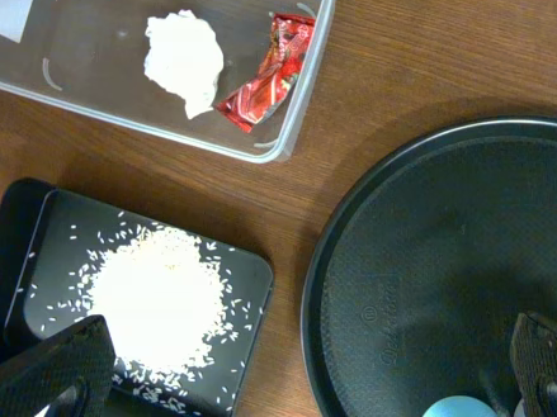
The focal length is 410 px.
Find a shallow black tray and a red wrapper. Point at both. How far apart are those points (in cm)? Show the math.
Shallow black tray: pixel (476, 227), depth ~ 37.2 cm
Red wrapper: pixel (251, 104), depth ~ 37.6 cm
Gap across the image ~ 23.2 cm
Depth gap = 37.6 - 37.2 = 0.4 cm
Straight-line distance = sqrt(gap across the image**2 + depth gap**2) = sqrt(23.2**2 + 0.4**2) = 23.2 cm
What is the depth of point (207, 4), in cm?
41.8
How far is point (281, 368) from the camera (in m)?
0.386
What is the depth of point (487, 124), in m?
0.364
